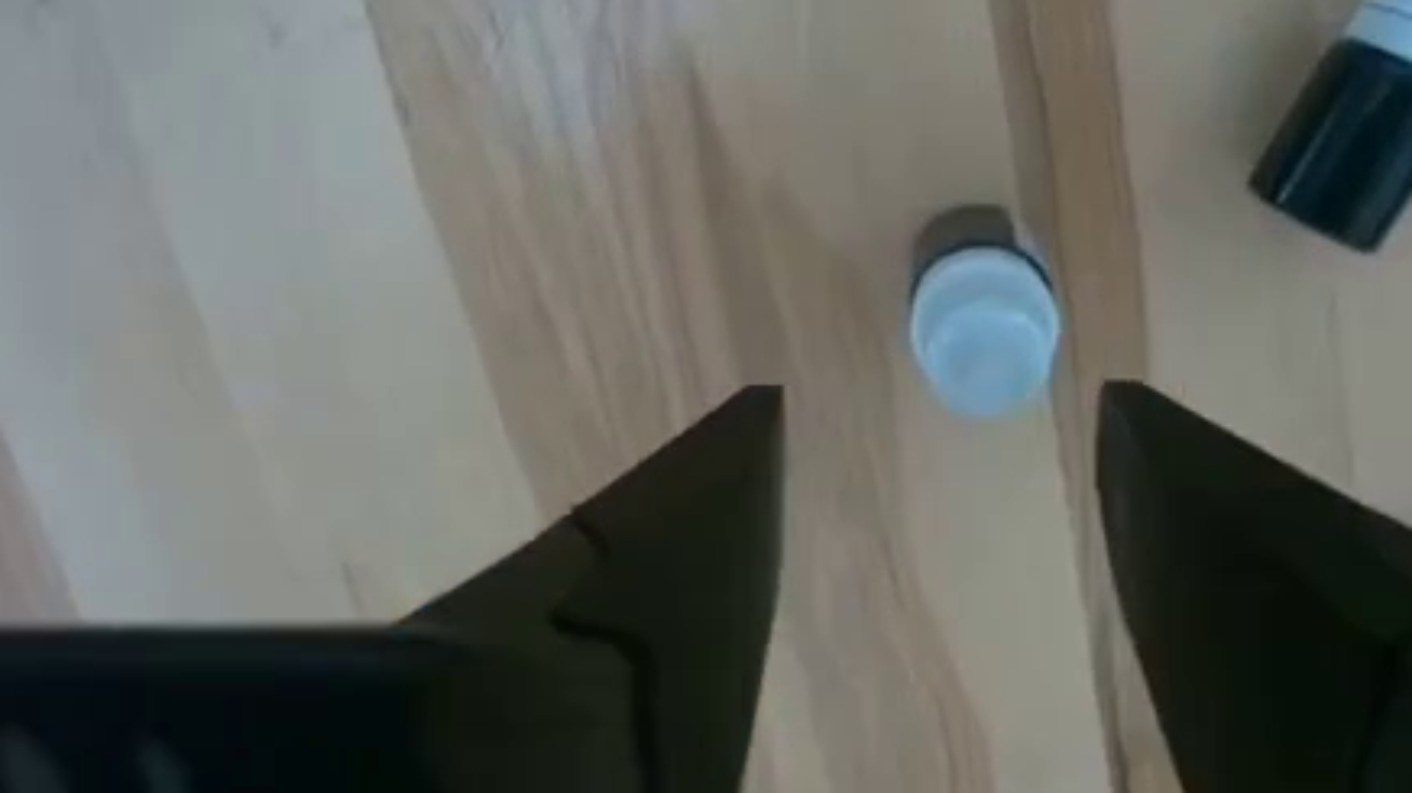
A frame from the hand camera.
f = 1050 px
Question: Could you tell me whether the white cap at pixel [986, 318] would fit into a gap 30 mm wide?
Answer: Yes

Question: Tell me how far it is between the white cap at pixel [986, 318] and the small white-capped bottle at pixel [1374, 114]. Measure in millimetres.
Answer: About 58 mm

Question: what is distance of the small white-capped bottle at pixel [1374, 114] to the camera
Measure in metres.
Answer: About 0.13 m

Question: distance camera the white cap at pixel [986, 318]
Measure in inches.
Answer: About 5 in

